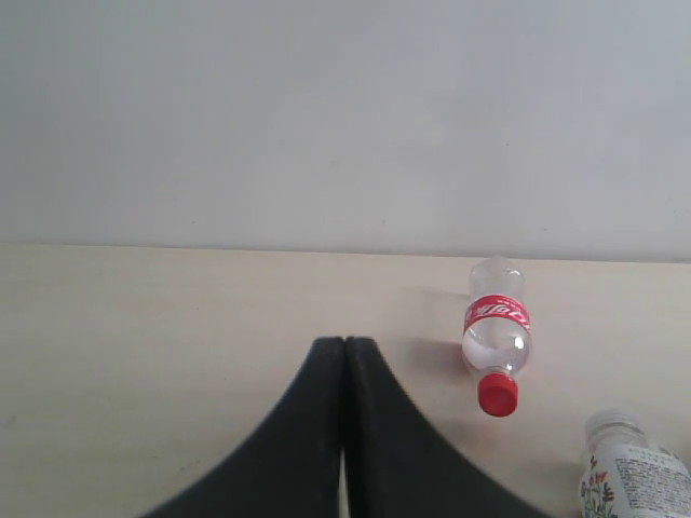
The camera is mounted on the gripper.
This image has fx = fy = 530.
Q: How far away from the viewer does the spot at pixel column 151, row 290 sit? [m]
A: About 0.593 meters.
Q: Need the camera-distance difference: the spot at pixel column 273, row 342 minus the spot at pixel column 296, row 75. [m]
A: About -0.120 meters.
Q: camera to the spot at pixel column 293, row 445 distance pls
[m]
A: About 0.074 meters.
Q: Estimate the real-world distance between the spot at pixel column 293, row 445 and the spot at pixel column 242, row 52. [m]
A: About 0.611 meters.
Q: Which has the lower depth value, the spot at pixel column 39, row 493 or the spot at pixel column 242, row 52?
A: The spot at pixel column 39, row 493.
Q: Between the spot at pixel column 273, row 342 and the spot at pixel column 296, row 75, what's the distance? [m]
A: About 0.323 meters.
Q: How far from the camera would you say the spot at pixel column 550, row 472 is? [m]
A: About 0.406 meters.
